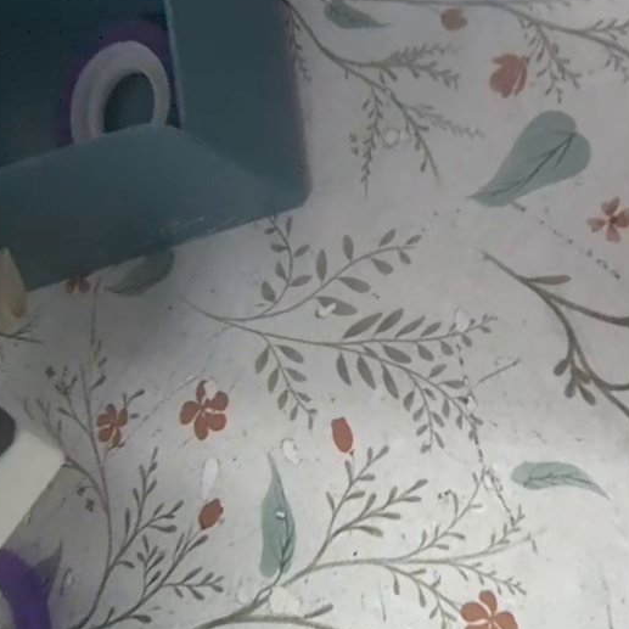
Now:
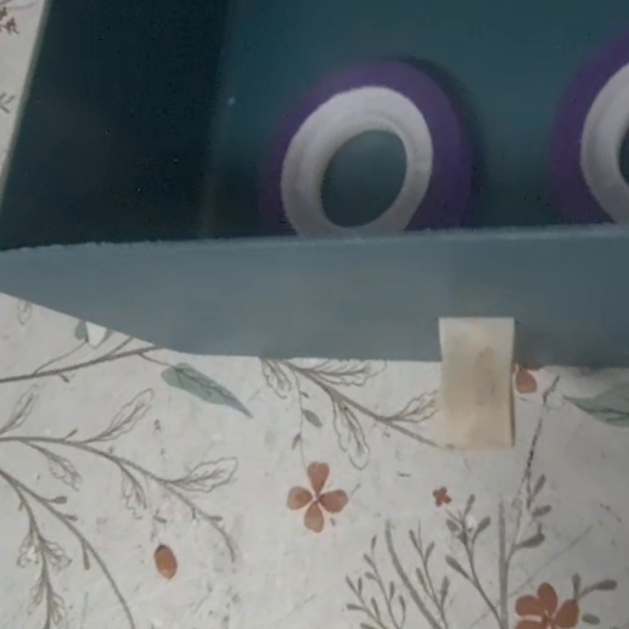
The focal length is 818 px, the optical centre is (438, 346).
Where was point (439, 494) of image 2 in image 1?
[49, 371]
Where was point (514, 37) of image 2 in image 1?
[45, 59]
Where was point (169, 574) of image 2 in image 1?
out of view
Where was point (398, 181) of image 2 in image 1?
out of view
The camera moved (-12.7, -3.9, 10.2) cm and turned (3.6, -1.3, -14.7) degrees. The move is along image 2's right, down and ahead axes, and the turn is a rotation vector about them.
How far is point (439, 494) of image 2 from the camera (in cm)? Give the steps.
Match in image 1: (49, 371)
Lens distortion: small, but non-square pixels can throw off triangulation
Depth by eye ≈ 18.2 cm
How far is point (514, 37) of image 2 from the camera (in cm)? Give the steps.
Match in image 1: (45, 59)
Lens distortion: small, but non-square pixels can throw off triangulation
Depth by eye ≈ 20.3 cm
